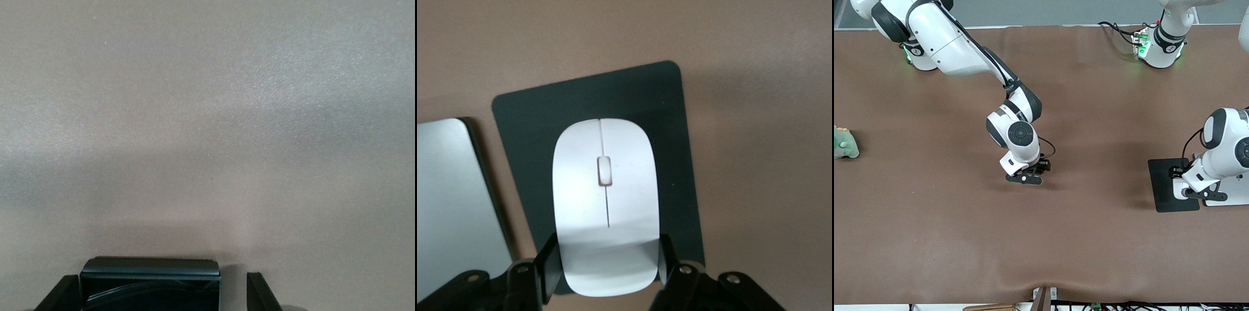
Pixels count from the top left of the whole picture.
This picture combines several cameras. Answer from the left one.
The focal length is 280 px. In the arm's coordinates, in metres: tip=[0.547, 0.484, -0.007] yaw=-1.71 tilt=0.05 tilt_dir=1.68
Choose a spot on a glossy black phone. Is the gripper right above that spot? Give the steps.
Glossy black phone: at (151, 306)
Spot straight below the gripper: (163, 279)
Offset right in the picture ≈ -0.004 m
Offset up in the picture ≈ -0.004 m
Picture right, in the arm's axes = (cos(yaw), sin(yaw)) = (cos(-1.71), sin(-1.71)) = (-0.139, -0.990)
Picture up, in the arm's axes = (-sin(yaw), cos(yaw)) = (0.990, -0.139)
Move = offset right × picture right + offset up × picture up = -0.004 × (-0.139, -0.990) + (-0.004) × (0.990, -0.139) = (-0.003, 0.005) m
Target = tip + move = (0.547, 0.484) + (-0.003, 0.005) = (0.544, 0.489) m
Distance to move = √((-0.003)² + 0.005²) = 0.006 m
Lined up (within 0.02 m)? 0.006 < 0.02, so yes
